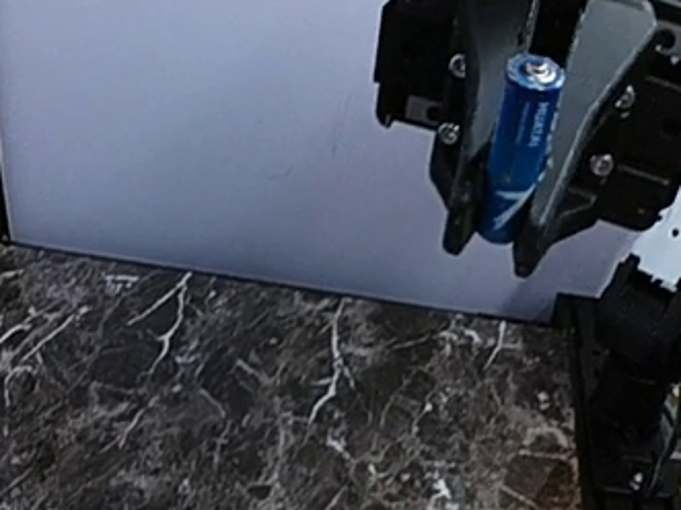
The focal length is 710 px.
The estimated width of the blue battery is 1.0 cm.
